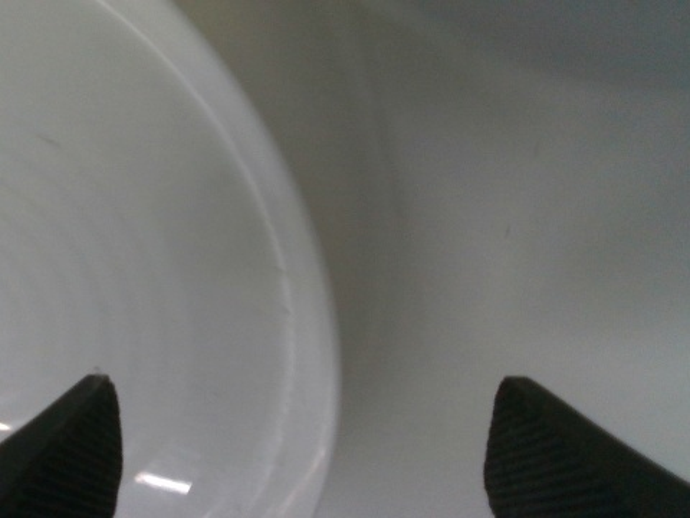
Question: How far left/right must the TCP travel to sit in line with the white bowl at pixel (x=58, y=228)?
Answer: Left: 53 millimeters.

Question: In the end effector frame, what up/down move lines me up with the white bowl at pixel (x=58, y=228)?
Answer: Up: 27 millimeters.

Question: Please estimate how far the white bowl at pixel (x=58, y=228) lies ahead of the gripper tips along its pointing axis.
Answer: 38 millimeters.

